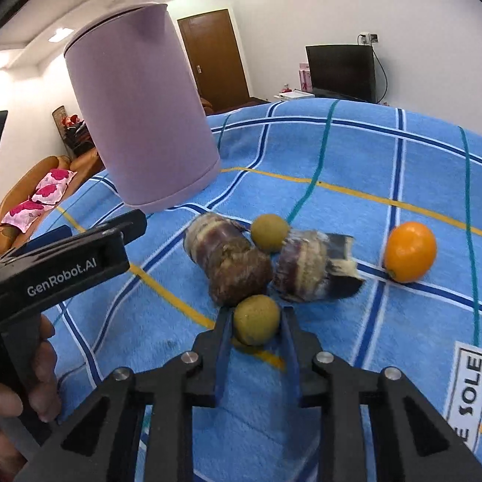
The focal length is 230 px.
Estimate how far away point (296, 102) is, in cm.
23.0
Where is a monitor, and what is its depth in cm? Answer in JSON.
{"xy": [340, 72], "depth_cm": 118.8}
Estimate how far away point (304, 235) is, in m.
0.119
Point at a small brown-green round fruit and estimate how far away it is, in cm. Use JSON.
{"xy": [256, 318], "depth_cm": 10.6}
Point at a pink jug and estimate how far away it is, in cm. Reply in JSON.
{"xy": [140, 111], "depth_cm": 15.7}
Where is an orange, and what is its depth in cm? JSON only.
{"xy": [410, 251], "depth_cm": 11.0}
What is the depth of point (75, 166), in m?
2.184
